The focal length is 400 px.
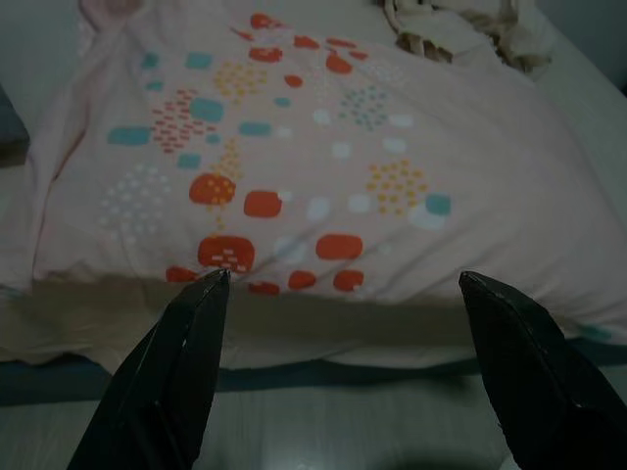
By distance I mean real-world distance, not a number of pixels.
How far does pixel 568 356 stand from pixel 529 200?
380mm

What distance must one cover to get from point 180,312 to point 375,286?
0.29 meters

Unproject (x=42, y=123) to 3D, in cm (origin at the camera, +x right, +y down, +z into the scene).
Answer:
(-26.9, -10.4, 40.2)

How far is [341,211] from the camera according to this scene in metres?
0.36

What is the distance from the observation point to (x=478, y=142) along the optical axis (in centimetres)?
43.5

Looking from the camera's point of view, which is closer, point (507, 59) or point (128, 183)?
point (128, 183)

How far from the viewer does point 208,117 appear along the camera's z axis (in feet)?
1.25

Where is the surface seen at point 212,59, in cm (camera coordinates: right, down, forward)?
(-10.4, -17.9, 42.3)

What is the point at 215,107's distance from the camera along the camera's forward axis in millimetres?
388

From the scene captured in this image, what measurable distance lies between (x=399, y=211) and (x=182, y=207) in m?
0.19

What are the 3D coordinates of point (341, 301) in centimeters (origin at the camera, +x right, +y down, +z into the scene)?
(2.9, 6.9, 37.0)

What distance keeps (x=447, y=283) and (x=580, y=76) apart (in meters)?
0.73

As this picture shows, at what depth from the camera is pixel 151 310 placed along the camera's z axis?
0.44 meters

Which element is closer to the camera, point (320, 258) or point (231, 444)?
point (320, 258)

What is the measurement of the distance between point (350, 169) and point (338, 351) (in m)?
0.30

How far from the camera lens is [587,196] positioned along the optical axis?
1.445 ft

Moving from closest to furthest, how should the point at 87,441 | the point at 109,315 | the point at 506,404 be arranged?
the point at 87,441 < the point at 506,404 < the point at 109,315

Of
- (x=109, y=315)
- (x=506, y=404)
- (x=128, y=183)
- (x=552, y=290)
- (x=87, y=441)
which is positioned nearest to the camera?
(x=87, y=441)

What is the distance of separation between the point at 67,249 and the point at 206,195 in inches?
5.02

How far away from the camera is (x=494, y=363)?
0.09 meters

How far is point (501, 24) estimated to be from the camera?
2.434ft

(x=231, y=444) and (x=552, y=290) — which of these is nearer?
(x=552, y=290)

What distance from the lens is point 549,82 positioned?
791 mm
